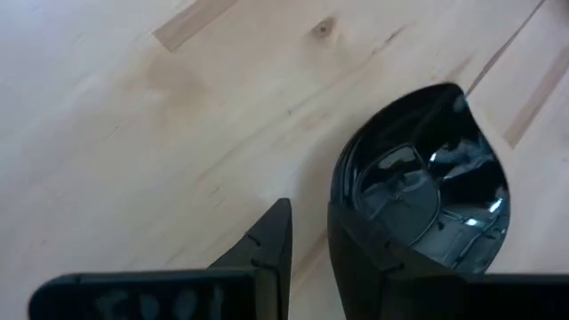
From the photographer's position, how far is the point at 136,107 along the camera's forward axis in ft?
0.388

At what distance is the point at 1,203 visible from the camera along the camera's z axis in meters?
0.103

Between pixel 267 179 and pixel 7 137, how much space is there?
0.099 m

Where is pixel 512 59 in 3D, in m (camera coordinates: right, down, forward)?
(0.142, -0.065, 0.179)

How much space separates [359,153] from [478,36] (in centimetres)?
12.4

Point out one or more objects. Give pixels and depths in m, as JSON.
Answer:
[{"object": "rounded plate", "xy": [427, 178], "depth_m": 0.131}]

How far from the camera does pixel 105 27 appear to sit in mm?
118

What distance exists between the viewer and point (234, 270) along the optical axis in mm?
37

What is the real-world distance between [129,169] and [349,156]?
9.0cm

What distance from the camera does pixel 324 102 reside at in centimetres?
14.1

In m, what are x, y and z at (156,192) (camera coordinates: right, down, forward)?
(-0.053, 0.012, 0.116)

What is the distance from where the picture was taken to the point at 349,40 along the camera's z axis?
14.9 centimetres

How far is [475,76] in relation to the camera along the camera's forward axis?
169mm

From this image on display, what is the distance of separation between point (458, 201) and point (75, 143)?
16.5 cm

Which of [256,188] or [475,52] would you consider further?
[475,52]

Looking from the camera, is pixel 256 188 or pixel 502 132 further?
pixel 502 132

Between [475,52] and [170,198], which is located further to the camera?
[475,52]

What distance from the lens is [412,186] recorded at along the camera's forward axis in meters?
0.129
